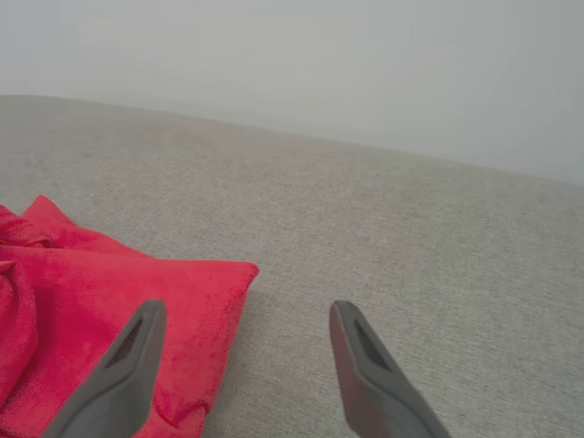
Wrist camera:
Taking the spot at column 37, row 382 as the closer one, how much farther is the spot at column 141, row 147?
Measured from the camera, the spot at column 141, row 147 sits behind the spot at column 37, row 382 by 9.4 inches.

How far off is the spot at column 27, row 368 from whoever took this picture?
The camera is separated from the spot at column 27, row 368 by 6.8 inches.

What's the distance from my viewpoint to the spot at column 112, row 310?
From the lens, the spot at column 112, row 310 is about 7.3 inches away.

